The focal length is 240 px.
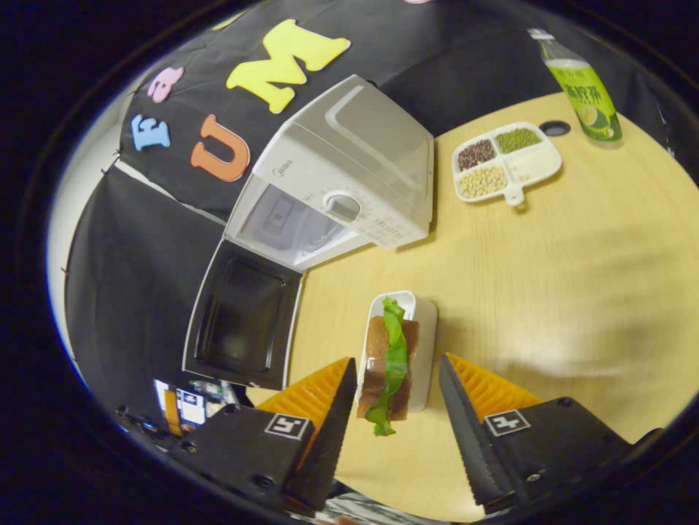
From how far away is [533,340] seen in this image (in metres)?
0.148

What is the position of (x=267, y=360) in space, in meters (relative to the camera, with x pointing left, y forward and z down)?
(0.199, 0.478, 0.252)

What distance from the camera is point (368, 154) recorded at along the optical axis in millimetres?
255

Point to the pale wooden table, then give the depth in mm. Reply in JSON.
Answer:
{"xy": [574, 240], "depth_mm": 147}

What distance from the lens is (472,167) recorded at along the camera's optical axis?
11.47 inches

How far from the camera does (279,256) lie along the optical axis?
0.582m

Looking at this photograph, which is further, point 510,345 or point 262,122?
point 262,122

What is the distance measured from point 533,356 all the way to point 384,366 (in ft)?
0.452

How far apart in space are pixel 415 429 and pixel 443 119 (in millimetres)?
689

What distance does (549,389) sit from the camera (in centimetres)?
11.2

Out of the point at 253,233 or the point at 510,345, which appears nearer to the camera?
the point at 510,345

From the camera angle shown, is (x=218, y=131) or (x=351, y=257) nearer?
(x=351, y=257)

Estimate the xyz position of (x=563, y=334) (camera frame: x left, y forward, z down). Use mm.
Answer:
(-177, 127, 70)

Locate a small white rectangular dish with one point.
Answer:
[421, 321]

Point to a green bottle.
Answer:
(585, 73)

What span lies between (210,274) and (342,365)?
48.5 cm

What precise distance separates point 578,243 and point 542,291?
69mm

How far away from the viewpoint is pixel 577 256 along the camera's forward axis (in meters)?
0.140

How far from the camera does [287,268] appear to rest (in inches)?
23.61

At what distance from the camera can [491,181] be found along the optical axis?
0.253 meters
